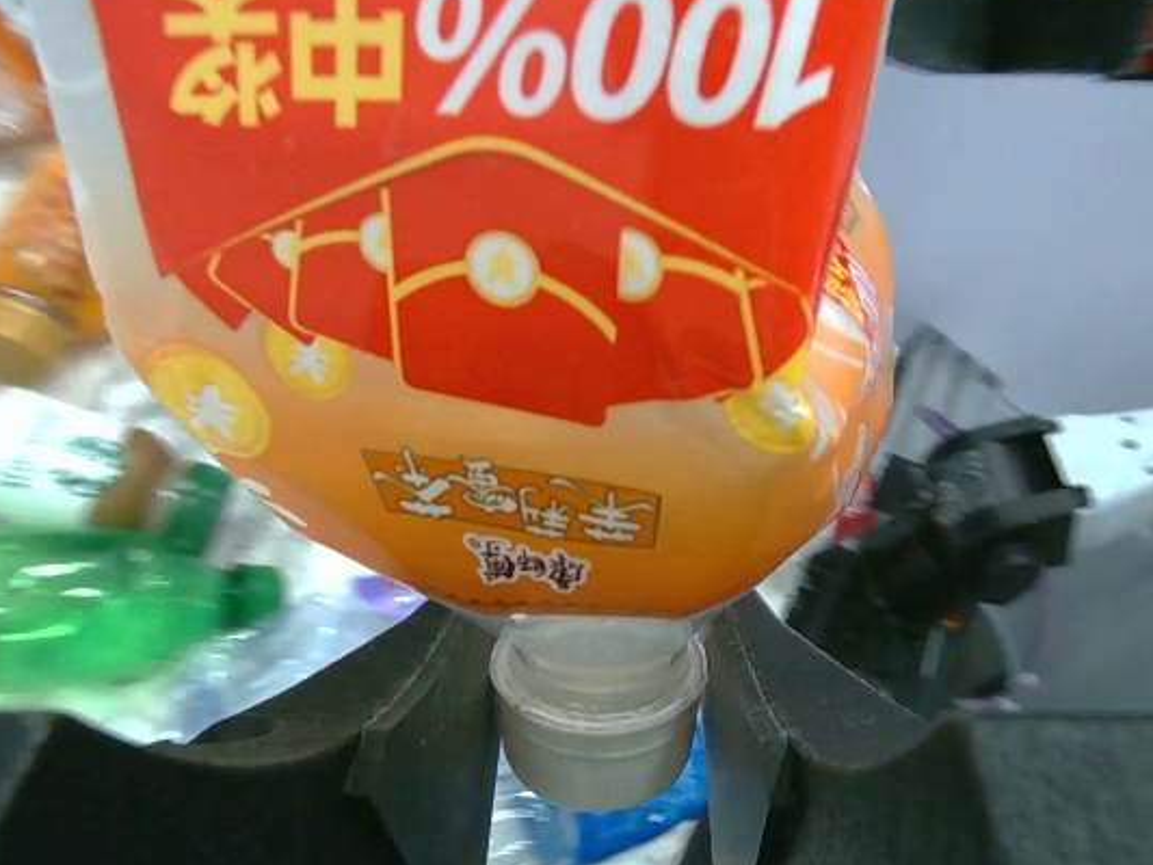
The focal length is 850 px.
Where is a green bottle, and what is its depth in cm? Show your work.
Pixel: (76, 606)
Opposite edges: (113, 530), (113, 684)
Span in the image = 684 - 530 = 154 px
True span ≈ 5.9 cm
Depth = focal length * true span / span in the image = 850 * 5.9 / 154 = 32.6 cm
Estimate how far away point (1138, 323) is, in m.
0.685
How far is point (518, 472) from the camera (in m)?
0.067
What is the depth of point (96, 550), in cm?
31.5
